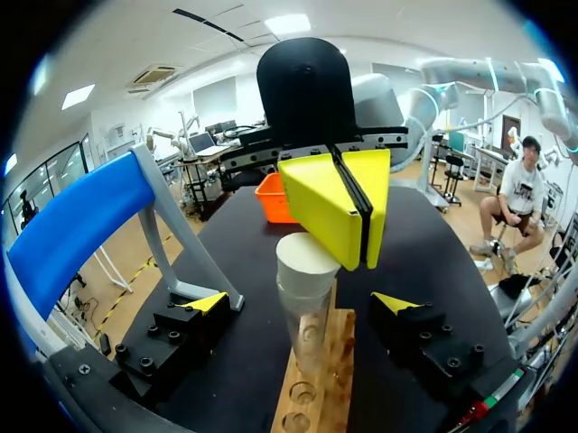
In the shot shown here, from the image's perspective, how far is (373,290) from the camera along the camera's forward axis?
11.39 inches

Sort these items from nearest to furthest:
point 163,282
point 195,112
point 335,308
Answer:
point 335,308 → point 163,282 → point 195,112

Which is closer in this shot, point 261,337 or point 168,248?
point 261,337

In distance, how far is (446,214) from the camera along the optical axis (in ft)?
5.861

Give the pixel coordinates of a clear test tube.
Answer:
[307, 329]

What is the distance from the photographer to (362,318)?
0.249 metres

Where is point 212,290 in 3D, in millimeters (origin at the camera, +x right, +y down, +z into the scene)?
(-152, 114, 303)

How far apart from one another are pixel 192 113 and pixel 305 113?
22.304 ft

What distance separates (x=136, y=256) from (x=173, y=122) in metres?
4.546

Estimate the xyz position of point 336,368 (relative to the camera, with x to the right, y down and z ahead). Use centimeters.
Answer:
(4.5, 16.9, 17.8)

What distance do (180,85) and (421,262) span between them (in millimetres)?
5605

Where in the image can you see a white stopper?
(305, 262)

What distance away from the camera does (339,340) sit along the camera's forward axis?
21.2 cm

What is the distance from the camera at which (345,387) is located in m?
0.155

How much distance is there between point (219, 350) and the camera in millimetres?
217

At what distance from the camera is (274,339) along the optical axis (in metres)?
0.235

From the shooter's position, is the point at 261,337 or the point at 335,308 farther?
the point at 335,308

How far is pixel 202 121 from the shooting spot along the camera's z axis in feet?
15.938

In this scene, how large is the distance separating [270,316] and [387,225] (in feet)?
1.130
